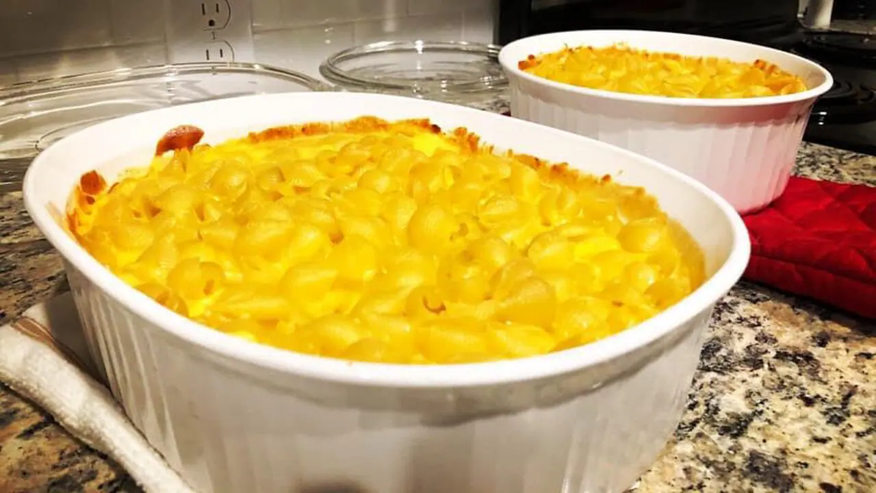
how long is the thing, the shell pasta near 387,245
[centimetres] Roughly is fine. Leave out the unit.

27

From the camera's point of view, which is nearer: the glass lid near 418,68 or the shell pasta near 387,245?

shell pasta

